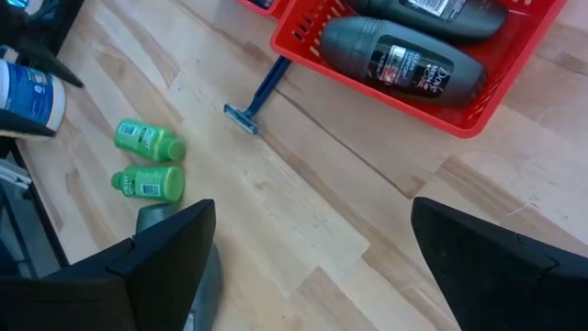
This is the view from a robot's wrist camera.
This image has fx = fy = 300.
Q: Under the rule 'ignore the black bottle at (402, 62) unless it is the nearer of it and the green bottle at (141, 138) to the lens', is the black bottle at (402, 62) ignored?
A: no
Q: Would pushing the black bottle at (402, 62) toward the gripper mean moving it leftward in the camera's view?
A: yes
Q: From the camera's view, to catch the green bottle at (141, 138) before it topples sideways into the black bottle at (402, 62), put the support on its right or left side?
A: right
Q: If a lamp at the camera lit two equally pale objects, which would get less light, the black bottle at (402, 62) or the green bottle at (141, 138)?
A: the green bottle
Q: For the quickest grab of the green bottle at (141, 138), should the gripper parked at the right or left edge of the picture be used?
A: left
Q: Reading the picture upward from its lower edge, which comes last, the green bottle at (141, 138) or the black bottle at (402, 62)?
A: the black bottle
